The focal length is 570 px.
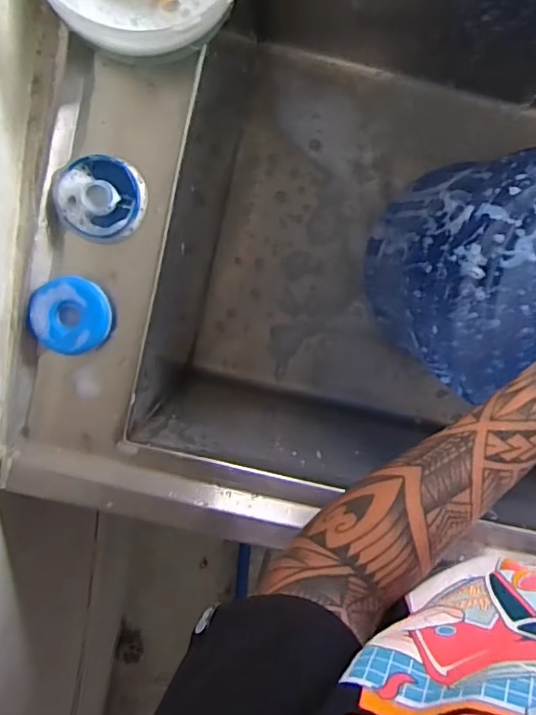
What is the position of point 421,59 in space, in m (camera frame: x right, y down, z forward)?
(0.189, -0.366, 0.703)

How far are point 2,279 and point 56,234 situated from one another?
52 millimetres

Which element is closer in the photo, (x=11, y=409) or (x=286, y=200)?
(x=11, y=409)

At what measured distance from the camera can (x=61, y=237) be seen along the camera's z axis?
416 millimetres

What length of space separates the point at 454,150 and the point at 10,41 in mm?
566

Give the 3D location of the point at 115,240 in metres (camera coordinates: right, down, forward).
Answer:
(-0.111, -0.085, 0.415)

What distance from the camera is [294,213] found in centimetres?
77.7

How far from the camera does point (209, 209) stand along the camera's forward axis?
29.33 inches

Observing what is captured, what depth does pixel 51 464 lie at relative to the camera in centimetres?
43.2

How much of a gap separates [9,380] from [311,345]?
0.453 metres

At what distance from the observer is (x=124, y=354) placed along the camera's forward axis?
427 millimetres

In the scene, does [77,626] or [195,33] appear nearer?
[195,33]

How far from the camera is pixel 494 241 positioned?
42.9 centimetres

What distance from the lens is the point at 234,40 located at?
0.676 metres

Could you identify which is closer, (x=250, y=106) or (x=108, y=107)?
(x=108, y=107)

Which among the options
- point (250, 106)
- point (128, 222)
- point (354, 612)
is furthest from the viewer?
point (250, 106)

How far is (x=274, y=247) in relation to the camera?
30.94 inches

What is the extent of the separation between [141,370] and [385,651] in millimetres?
257

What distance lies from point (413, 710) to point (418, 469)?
0.477 ft

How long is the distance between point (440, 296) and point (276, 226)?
14.08 inches

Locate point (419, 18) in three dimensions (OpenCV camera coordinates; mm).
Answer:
(165, -369, 623)

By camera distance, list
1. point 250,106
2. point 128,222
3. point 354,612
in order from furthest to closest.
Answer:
point 250,106 > point 128,222 > point 354,612

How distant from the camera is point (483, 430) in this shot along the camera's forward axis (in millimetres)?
373
